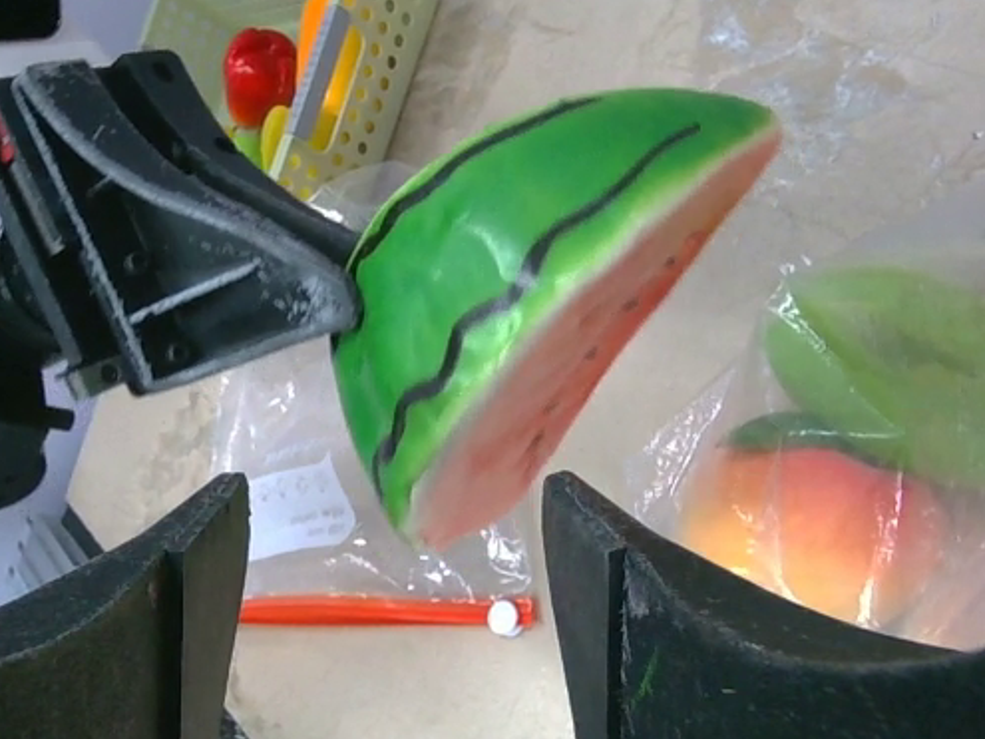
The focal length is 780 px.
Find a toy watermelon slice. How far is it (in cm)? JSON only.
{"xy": [510, 271], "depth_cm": 16.3}
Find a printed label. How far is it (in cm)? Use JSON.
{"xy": [301, 510], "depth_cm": 49.2}
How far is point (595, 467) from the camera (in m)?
0.36
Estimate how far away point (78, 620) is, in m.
0.08
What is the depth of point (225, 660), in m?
0.13
